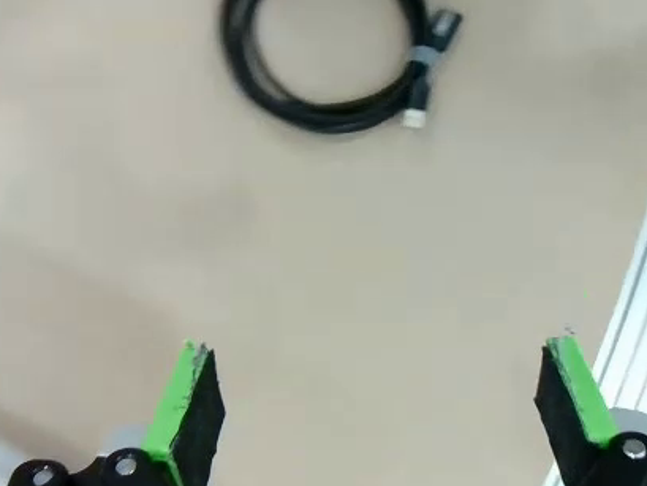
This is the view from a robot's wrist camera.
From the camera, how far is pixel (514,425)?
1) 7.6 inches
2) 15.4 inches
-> 2
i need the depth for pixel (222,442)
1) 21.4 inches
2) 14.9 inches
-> 2
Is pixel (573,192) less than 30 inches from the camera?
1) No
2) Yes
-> 2
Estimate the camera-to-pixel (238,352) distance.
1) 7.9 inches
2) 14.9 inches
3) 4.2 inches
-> 2
